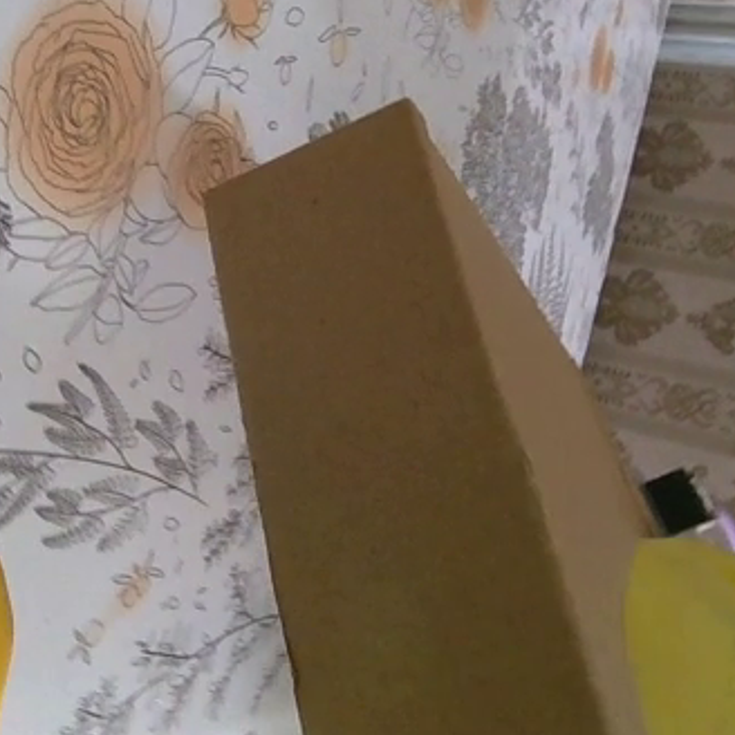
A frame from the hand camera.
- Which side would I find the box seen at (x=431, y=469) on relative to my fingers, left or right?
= right
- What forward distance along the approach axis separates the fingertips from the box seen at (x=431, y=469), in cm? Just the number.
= 2.6
